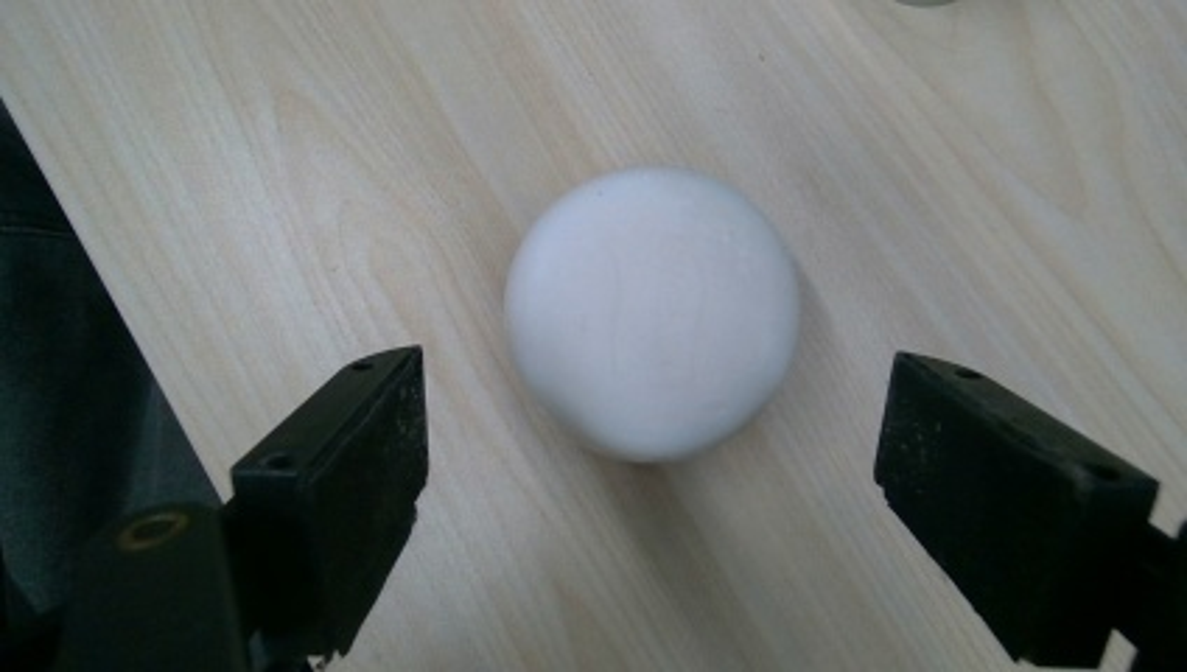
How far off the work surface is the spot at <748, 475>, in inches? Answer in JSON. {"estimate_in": 0.0}
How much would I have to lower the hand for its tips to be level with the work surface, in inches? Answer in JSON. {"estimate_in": 2.0}
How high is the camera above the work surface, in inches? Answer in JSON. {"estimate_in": 6.4}
